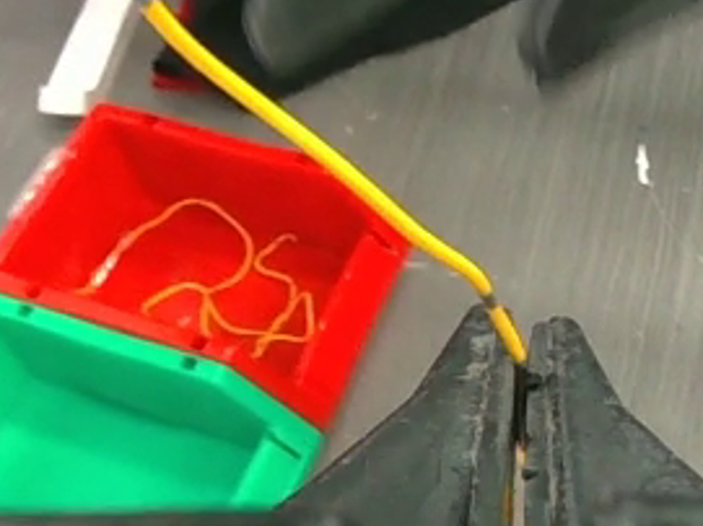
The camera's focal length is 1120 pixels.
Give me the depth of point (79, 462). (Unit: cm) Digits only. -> 60.5
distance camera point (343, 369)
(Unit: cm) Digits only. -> 57.6
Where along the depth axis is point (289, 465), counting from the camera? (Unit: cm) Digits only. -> 54.7
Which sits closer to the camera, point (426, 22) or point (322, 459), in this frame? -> point (322, 459)
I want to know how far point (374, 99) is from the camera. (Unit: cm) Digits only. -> 70.5
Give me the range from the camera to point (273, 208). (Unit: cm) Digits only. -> 63.4
